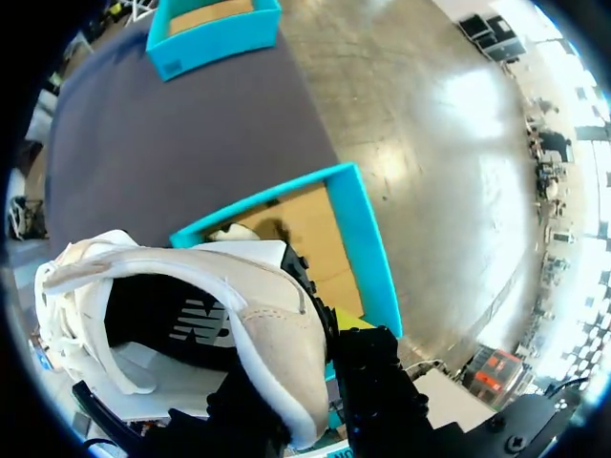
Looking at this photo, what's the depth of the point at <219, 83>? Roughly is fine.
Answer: 33 cm
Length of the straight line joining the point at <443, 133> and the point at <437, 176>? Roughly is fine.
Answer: 52 cm
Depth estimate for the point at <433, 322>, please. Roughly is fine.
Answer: 176 cm
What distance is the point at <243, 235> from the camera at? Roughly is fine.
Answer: 33 cm
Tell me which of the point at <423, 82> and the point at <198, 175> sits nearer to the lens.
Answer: The point at <198, 175>
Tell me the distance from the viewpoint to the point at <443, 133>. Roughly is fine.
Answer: 155 cm
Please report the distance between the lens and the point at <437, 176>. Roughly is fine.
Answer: 154 cm
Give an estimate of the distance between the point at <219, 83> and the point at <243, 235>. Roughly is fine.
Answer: 37 cm
